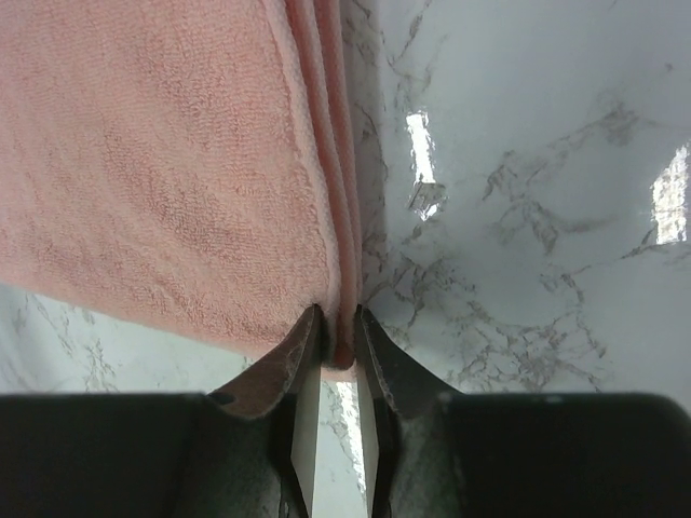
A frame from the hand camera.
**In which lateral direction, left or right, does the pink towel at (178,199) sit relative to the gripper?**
The answer is left.

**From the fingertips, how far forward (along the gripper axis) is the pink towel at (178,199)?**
About 4.7 centimetres along the axis.

